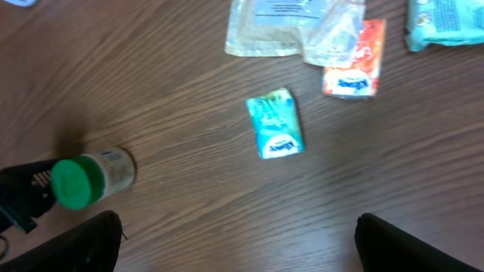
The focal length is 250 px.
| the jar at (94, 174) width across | 2.4 inches |
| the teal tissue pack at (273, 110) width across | 2.0 inches |
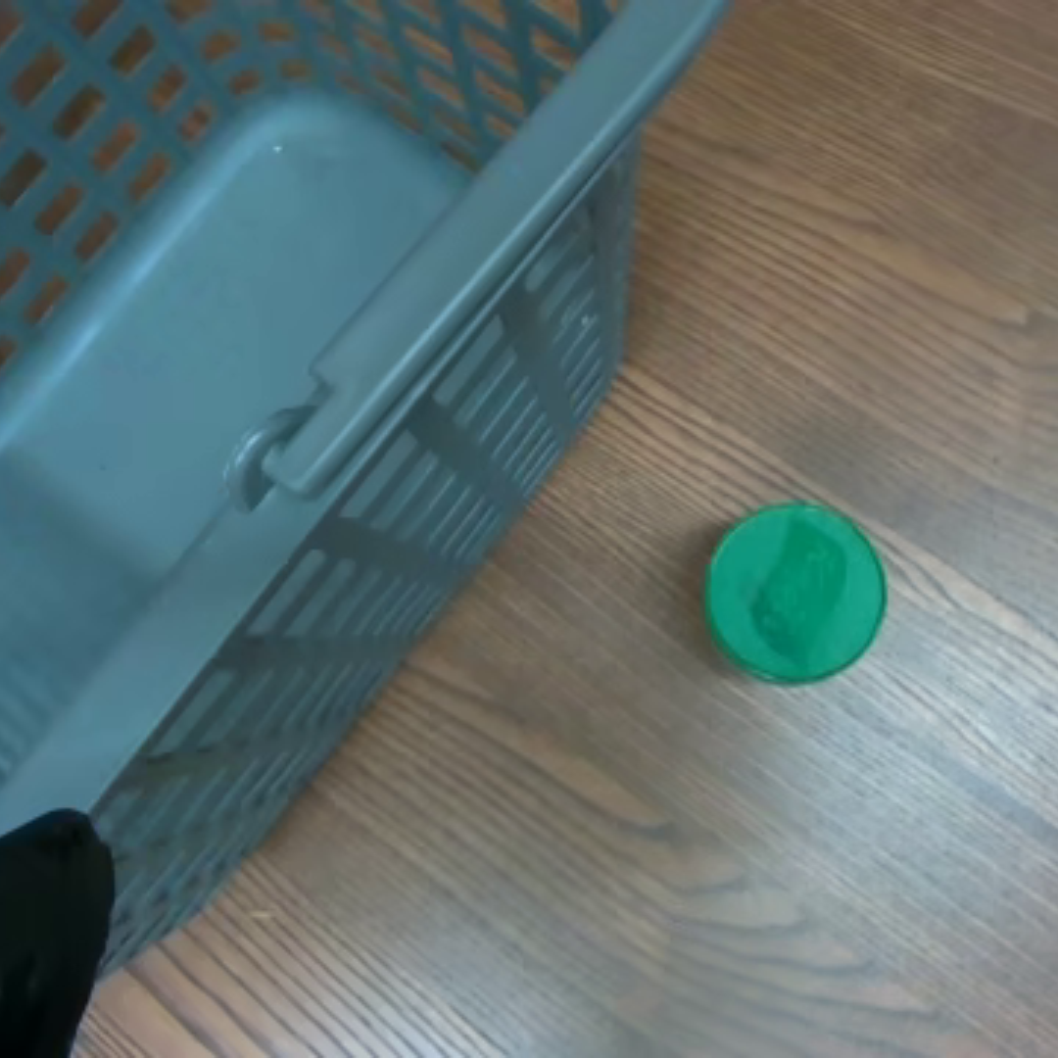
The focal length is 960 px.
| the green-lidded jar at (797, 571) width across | 2.5 inches |
